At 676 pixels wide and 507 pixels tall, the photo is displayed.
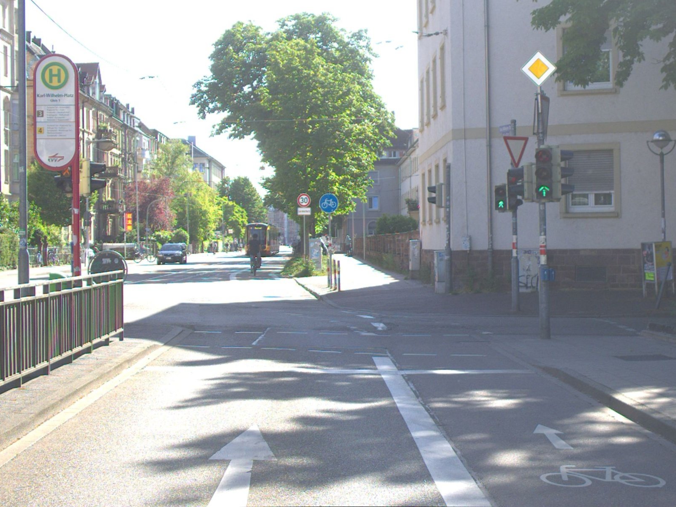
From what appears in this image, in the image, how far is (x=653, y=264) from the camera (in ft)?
114

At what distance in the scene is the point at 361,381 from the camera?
1630cm

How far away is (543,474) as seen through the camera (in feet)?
31.5

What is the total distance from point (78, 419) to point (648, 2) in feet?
66.5

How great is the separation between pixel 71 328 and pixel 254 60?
58910 mm

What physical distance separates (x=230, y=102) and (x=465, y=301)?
42241mm

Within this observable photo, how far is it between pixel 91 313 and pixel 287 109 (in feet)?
163

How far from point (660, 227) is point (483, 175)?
4.59 metres

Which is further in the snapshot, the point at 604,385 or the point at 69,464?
the point at 604,385

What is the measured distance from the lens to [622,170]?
35.2 meters

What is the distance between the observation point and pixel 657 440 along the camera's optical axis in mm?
11421

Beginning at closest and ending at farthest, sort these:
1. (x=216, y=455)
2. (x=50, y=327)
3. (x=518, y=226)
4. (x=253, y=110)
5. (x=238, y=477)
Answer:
1. (x=238, y=477)
2. (x=216, y=455)
3. (x=50, y=327)
4. (x=518, y=226)
5. (x=253, y=110)

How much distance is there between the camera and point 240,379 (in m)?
16.1

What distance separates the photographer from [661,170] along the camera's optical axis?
3470cm

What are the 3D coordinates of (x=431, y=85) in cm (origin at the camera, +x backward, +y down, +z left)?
(-4821, -557, -312)

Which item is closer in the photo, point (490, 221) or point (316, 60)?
point (490, 221)

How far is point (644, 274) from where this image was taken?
1373 inches

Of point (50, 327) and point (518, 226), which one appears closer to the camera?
point (50, 327)

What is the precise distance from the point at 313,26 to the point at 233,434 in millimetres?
65313

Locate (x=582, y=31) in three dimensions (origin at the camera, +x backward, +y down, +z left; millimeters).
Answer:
(-29660, -4519, -5026)

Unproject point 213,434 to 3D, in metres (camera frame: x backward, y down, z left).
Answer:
(-11.56, 1.43, 0.99)

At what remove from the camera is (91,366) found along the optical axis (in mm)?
16484

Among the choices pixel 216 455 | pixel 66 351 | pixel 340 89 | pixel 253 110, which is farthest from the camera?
pixel 253 110
